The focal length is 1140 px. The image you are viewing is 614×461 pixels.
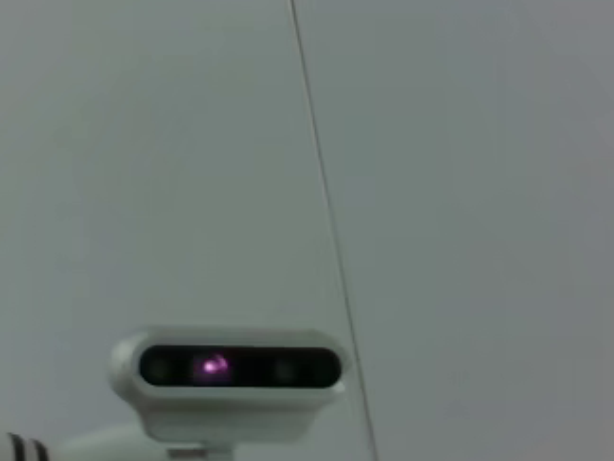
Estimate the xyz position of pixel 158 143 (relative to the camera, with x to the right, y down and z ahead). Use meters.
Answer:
(-0.100, -0.059, 0.770)

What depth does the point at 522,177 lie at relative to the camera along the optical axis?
2.607 feet

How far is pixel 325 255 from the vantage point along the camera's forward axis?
0.778 meters

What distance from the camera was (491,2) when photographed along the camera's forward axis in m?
0.797

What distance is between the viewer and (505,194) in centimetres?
79.3

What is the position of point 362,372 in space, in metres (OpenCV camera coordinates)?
(0.038, 0.096, 0.777)

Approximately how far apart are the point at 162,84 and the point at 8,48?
10.6 centimetres

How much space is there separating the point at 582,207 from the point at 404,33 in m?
0.168

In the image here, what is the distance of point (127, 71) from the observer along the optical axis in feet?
2.528

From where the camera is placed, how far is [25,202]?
0.758 m

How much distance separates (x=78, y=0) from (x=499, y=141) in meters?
0.299

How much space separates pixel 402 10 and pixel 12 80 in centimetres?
26.7

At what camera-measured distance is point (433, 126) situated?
31.10 inches

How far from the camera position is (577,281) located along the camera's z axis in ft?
2.611

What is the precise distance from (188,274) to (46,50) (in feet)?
0.585

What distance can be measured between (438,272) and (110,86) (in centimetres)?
25.4

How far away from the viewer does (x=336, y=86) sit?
78.4 cm

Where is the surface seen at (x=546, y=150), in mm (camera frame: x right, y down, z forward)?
(161, -53, 797)
